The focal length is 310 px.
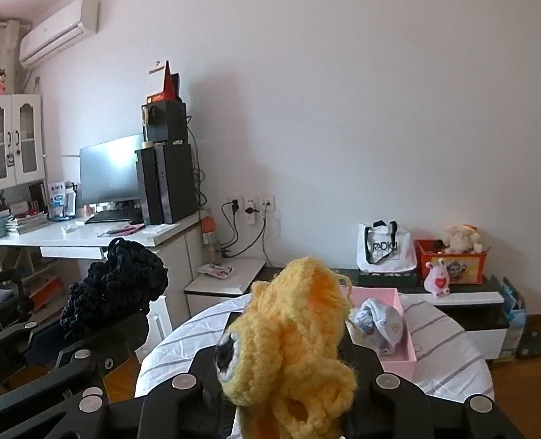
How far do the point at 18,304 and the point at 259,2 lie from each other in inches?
85.37

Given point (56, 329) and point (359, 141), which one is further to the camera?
point (359, 141)

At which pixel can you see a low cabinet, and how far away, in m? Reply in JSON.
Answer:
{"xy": [455, 298], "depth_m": 1.159}

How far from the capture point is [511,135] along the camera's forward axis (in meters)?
1.22

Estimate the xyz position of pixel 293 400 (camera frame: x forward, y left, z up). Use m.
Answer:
(0.069, -0.006, -0.045)

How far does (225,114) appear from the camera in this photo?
5.156 feet

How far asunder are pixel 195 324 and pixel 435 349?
44.8 cm

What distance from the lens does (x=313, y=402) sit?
6.6cm

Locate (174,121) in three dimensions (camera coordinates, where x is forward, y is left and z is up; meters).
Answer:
(1.440, 0.472, 0.489)

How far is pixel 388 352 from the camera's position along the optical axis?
43.2cm

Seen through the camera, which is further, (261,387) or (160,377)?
(160,377)

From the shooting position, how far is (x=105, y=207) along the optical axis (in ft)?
6.04

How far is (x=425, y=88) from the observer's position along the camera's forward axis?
130.8 centimetres

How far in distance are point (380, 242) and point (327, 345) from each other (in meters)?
1.41

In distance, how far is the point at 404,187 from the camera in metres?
1.43

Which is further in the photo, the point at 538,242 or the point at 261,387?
the point at 538,242

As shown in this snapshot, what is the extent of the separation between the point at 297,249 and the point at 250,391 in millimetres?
1566

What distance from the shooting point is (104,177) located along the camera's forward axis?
165.2cm
